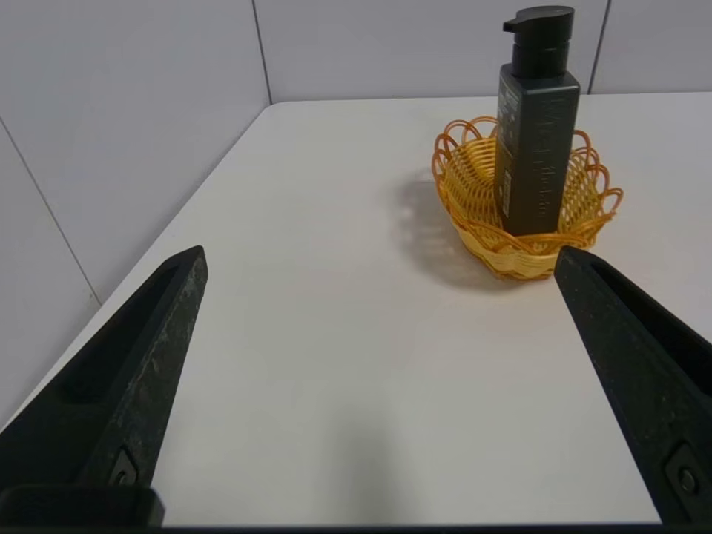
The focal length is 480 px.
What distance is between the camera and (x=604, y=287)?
10.3cm

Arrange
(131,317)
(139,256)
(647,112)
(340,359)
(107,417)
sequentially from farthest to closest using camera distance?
(647,112), (139,256), (340,359), (131,317), (107,417)

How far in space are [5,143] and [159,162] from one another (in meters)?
0.151

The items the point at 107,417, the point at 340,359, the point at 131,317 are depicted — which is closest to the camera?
the point at 107,417

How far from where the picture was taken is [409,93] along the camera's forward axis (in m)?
0.620

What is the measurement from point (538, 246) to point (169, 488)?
0.806ft

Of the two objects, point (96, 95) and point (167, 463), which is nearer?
point (167, 463)

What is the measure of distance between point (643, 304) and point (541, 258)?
0.196m

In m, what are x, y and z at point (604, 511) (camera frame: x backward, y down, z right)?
(-0.208, 0.106, 0.108)

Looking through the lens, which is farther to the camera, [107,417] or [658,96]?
[658,96]

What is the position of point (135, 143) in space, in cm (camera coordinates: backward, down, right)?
(-38.7, -10.1, -18.2)

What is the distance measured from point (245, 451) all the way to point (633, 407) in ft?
0.657

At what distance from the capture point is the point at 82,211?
1.107 feet

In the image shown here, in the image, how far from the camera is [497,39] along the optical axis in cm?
56.4

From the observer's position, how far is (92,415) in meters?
0.070

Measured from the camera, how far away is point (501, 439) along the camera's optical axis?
23.8cm

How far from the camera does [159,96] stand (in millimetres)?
413

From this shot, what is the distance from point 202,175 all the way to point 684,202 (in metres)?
0.436

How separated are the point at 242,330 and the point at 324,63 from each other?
1.412ft

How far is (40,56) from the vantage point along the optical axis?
29.2 centimetres

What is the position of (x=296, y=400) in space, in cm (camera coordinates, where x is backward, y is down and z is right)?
(-26.7, 7.5, -3.4)

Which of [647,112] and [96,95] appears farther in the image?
[647,112]

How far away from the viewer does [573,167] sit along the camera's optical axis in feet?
1.196
